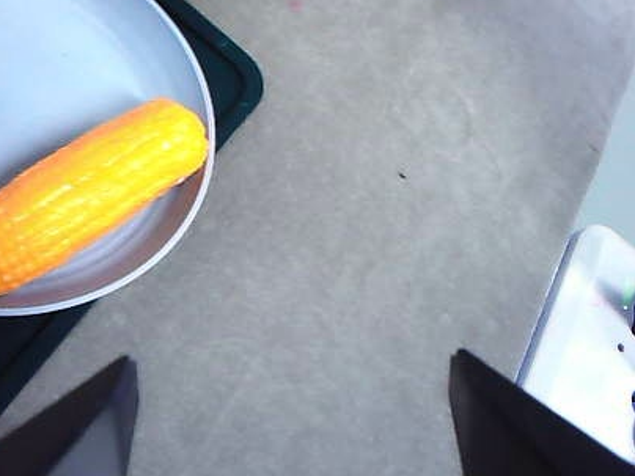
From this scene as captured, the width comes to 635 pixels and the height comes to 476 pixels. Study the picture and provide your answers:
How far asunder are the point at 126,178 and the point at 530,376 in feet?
0.92

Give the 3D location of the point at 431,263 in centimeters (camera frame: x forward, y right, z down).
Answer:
(45.4, 7.2, 1.6)

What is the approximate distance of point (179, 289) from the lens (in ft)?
1.22

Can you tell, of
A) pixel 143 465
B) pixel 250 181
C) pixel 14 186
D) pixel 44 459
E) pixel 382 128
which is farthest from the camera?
pixel 382 128

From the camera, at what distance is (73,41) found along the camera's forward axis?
383mm

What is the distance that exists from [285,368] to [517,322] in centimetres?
16.9

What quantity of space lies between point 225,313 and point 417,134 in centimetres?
19.2

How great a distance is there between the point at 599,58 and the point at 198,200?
0.40 meters

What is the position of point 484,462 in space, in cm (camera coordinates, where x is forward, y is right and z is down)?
(10.6, 2.4, 3.2)

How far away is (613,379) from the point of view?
48.6 centimetres

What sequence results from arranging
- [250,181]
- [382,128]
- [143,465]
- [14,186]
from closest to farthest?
[14,186], [143,465], [250,181], [382,128]

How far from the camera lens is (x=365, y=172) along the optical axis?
1.488 ft

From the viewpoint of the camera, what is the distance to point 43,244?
31.1 centimetres

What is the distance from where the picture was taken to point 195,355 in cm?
36.6

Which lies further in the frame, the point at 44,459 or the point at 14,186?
the point at 14,186

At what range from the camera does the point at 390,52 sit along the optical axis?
49.7cm

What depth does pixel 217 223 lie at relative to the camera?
0.39m

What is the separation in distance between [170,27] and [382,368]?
226mm

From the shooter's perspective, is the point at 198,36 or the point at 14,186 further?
the point at 198,36

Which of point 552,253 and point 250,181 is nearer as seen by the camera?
point 250,181

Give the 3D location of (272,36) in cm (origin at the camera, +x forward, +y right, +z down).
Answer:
(45.5, -2.9, -13.0)

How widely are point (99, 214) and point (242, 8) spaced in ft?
0.64

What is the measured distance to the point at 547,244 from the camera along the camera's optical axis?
50.2cm
